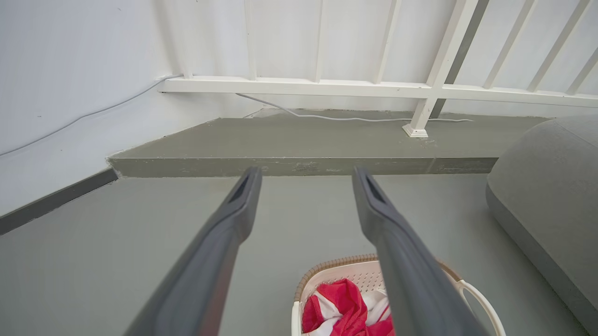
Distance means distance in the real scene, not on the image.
### Measure the point at x=455, y=138 to the point at x=346, y=134, straight line. A rough figure will do.
405 millimetres

### Tell me the distance from the viewpoint to the point at x=253, y=114. A rough figure will do.
899 millimetres

### Find the distance between the point at x=408, y=26 and the camera. A rough figure will do.
817 millimetres

### How far is the point at x=253, y=114 located from the point at x=236, y=132? A rough figure will do.
148 millimetres

### Next: depth of the point at x=346, y=134 minus depth of the point at x=102, y=315. A rough figure will do.
399 millimetres

### Checking: how far is the point at x=408, y=26 from the point at x=102, y=315? A rough figure will do.
1165 millimetres

